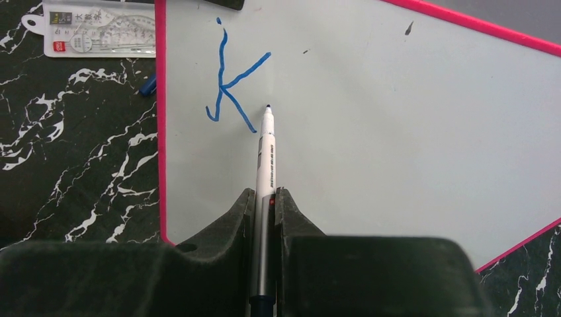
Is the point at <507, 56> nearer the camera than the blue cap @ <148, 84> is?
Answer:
Yes.
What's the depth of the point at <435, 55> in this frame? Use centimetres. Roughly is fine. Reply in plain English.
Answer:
Relative to the camera, the point at <435, 55> sits at a depth of 18 centimetres.
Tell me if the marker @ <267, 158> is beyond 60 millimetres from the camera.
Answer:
Yes.
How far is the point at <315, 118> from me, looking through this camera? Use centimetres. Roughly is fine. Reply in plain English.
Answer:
The point at <315, 118> is at a depth of 21 centimetres.
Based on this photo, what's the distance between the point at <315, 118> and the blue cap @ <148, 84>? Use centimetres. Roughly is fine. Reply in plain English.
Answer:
The point at <315, 118> and the blue cap @ <148, 84> sit about 26 centimetres from each other.
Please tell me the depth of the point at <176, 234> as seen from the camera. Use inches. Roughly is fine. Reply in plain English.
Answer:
Along the camera's viewing axis, the point at <176, 234> is 12 inches out.
